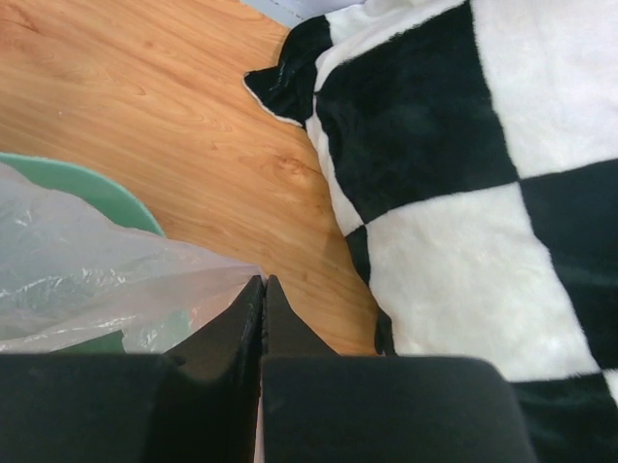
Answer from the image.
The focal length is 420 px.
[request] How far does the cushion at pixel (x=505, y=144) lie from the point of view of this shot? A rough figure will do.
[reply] About 308 mm from the camera.
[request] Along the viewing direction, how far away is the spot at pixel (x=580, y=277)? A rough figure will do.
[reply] The depth is 295 mm.
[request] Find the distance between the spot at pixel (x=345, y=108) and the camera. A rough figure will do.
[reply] Maybe 393 mm.
